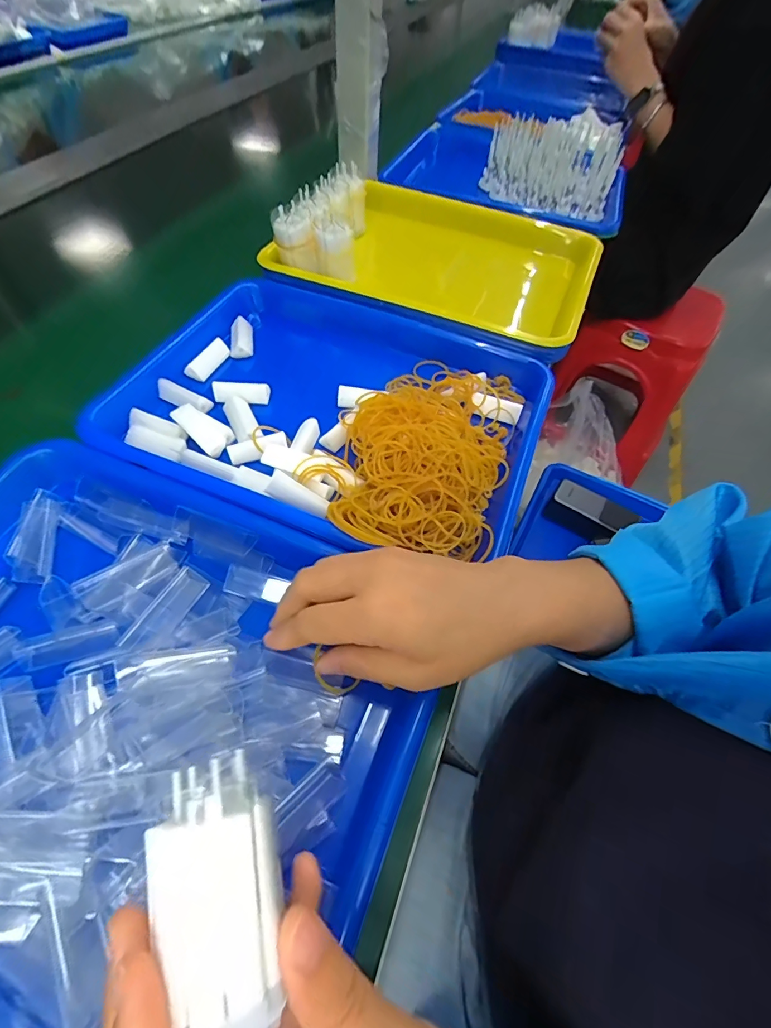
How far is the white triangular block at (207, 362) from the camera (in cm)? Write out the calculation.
Opposite edges: (188, 377), (225, 342)
Actual size ≈ 4.7 cm
Size in the image = √((225 − 188)² + (377 − 342)²) = 51 px
Focal length ≈ 430 px
Depth = focal length × actual size ÷ size in the image = 430 × 4.7 ÷ 51 = 39.6 cm
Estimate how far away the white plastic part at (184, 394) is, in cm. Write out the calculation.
Opposite edges: (157, 383), (212, 409)
Actual size ≈ 5.3 cm
Size in the image = √((212 − 157)² + (409 − 383)²) = 61 px
Depth = focal length × actual size ÷ size in the image = 430 × 5.3 ÷ 61 = 37.4 cm
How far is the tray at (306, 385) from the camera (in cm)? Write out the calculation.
Opposite edges: (86, 405), (509, 545)
Actual size ≈ 38.3 cm
Size in the image = √((509 − 86)² + (545 − 405)²) = 446 px
Depth = focal length × actual size ÷ size in the image = 430 × 38.3 ÷ 446 = 36.9 cm
